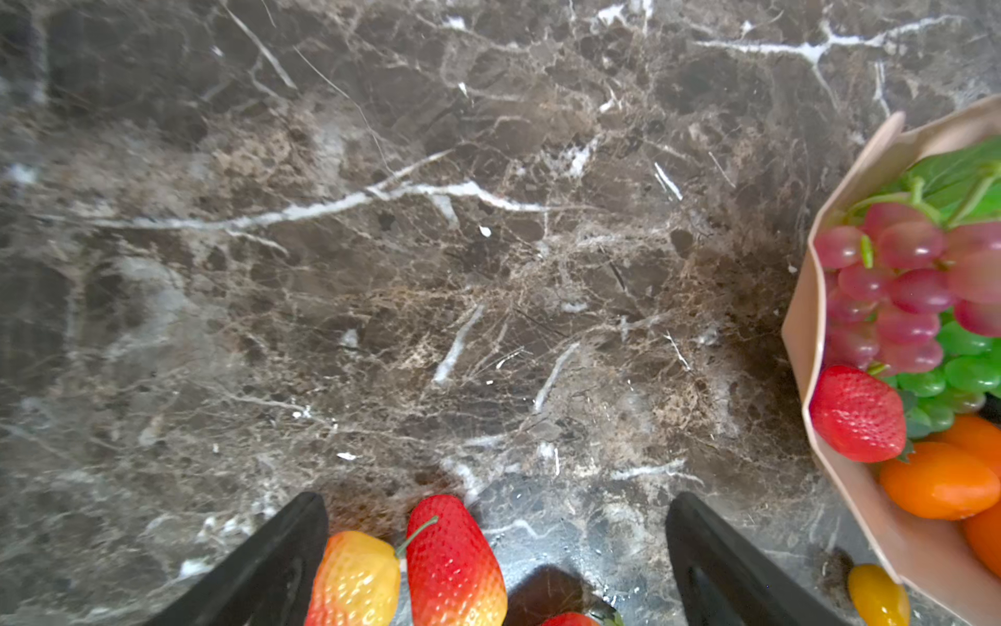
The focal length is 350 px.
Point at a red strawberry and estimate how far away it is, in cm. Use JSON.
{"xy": [856, 407], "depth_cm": 16.0}
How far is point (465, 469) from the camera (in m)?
0.174
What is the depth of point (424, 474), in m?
0.169
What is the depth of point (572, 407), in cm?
18.9
